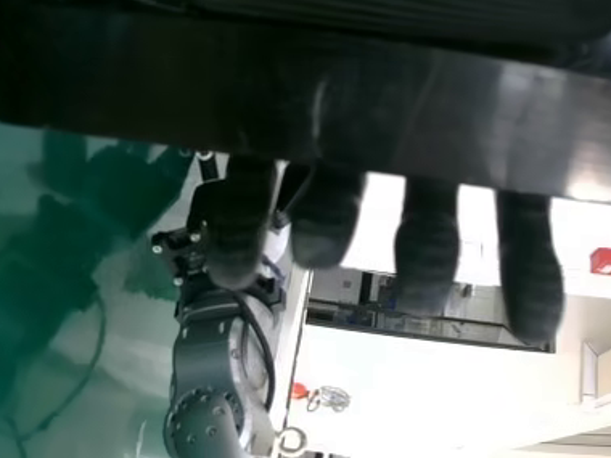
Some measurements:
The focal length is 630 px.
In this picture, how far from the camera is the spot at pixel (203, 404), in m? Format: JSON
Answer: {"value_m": 0.290}
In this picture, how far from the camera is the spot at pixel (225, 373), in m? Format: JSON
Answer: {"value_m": 0.297}
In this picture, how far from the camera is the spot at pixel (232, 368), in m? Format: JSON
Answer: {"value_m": 0.299}
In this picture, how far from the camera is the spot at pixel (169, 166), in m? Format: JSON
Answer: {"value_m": 0.399}
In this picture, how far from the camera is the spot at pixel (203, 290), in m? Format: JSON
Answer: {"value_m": 0.340}
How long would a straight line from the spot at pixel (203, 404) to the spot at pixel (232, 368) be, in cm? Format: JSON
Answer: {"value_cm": 2.2}
